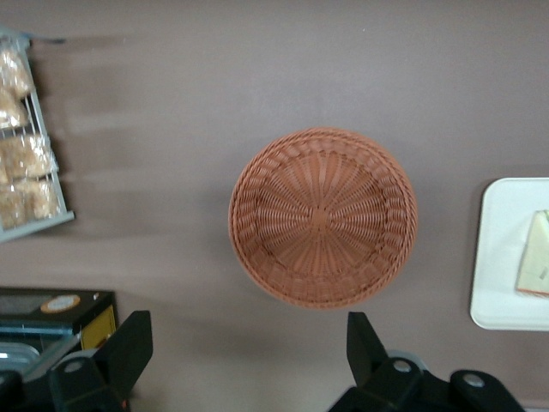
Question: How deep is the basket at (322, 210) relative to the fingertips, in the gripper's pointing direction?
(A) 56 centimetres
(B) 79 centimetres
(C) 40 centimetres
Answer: C

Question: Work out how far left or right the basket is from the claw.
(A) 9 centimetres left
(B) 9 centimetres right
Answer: B

